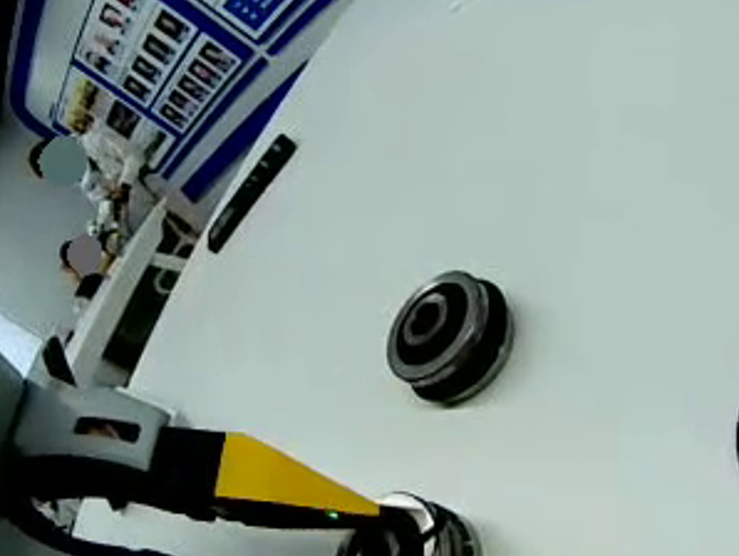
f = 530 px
depth reading for the wheel near (432, 529) - 13 cm.
the wheel near (432, 529) / the surface at (187, 50) distance - 313 cm.
the surface at (717, 358) z distance from camera - 11 cm.
